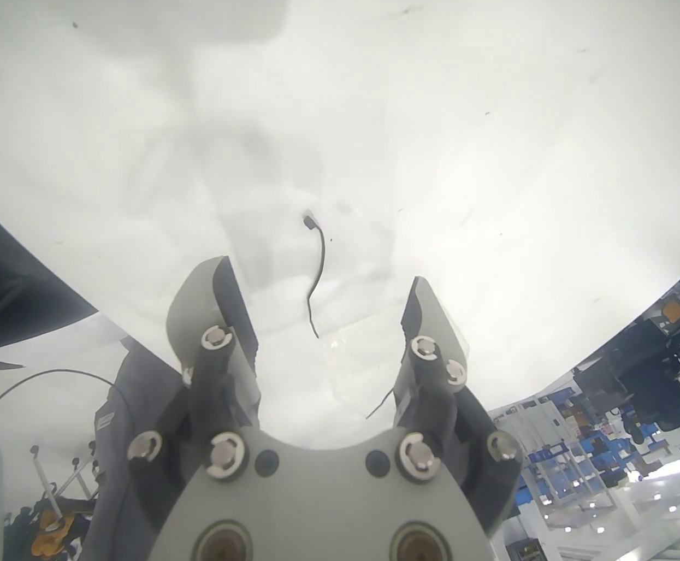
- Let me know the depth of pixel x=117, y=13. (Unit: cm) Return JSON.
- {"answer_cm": 5.9}
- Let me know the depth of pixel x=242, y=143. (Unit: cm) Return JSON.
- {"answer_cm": 9.2}
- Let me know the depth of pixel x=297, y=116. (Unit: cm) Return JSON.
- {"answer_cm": 9.1}
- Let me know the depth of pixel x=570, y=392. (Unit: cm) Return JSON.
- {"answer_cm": 527.7}
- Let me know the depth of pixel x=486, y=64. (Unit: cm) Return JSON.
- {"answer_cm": 9.4}
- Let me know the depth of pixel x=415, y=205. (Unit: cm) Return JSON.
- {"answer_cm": 13.3}
